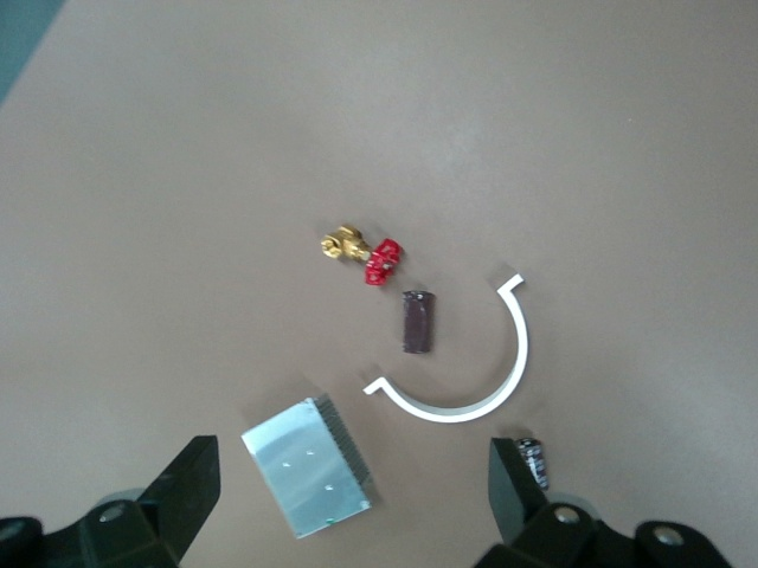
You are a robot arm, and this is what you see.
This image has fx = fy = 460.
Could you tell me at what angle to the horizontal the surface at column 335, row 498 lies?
0 deg
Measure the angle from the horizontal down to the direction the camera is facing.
74 deg
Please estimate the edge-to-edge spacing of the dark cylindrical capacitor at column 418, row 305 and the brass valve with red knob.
2 cm
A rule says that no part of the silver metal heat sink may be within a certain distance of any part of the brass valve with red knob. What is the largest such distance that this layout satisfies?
14 cm
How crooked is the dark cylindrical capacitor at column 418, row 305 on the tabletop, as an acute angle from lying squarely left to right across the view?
89 deg
